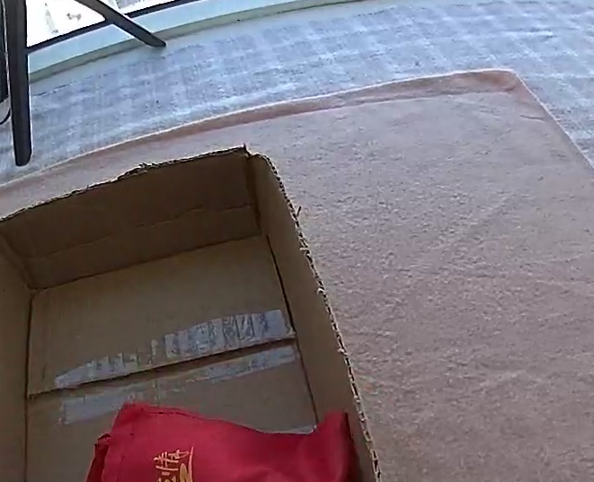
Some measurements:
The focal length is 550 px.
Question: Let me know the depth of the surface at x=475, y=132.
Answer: Around 39.5 cm.

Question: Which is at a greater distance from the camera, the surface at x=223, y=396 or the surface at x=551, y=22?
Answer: The surface at x=551, y=22 is more distant.

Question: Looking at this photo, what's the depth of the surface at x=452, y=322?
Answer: I'd estimate 28.9 cm.

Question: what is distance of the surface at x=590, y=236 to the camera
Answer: 32.4 cm, roughly.

